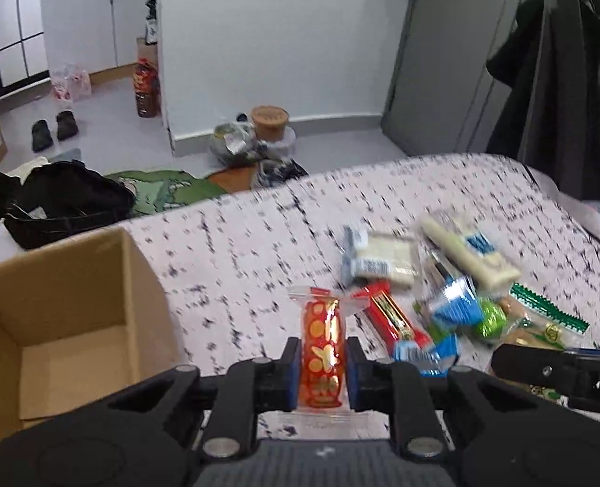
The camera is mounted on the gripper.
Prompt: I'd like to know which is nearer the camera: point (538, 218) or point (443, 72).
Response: point (538, 218)

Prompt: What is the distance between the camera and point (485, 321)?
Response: 254mm

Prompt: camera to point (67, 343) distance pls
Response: 241mm

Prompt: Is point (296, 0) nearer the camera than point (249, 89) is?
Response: yes

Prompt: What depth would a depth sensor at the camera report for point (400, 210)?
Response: 389mm

